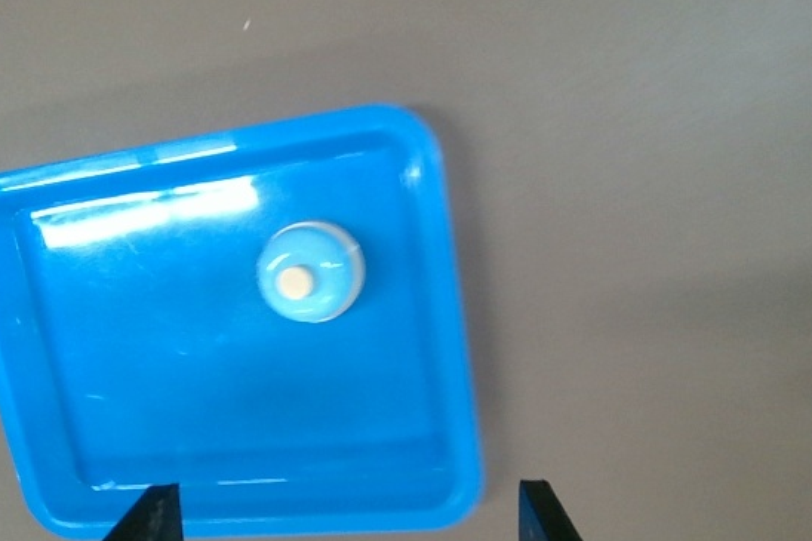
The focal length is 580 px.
- What's the distance from my viewpoint to the blue tray @ (31, 415)?
- Roughly 40.9 centimetres.
- gripper to the blue tray @ (31, 415): go left or go right?
- Left.
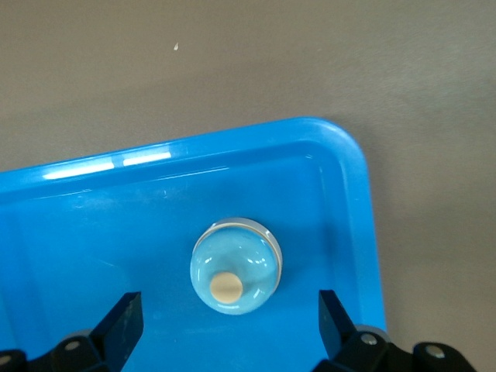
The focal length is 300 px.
- What's the distance from my viewpoint to the light blue bell?
- Roughly 18.4 centimetres.
- gripper to the blue tray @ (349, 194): go left or go right?
- Right.
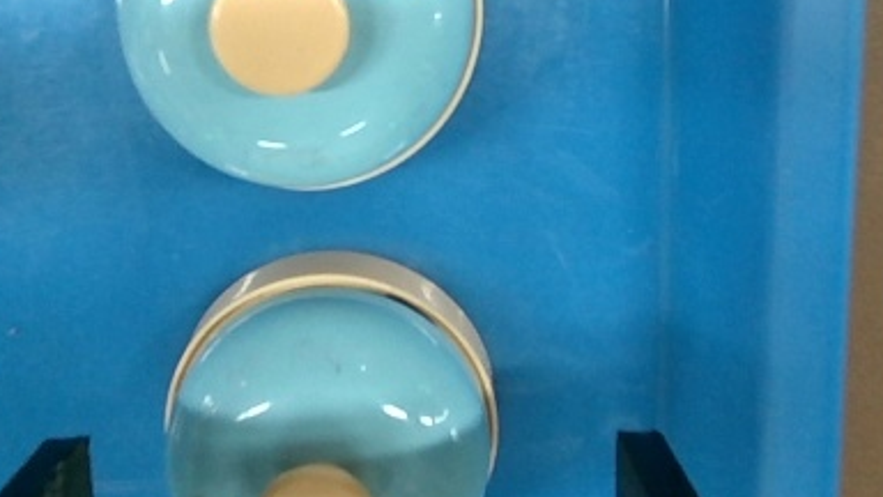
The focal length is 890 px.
- What's the distance from my viewpoint to the light-blue bell @ (332, 433)?
- Roughly 14.6 centimetres.
- gripper to the tray @ (776, 31): go left or go right?
- Right.
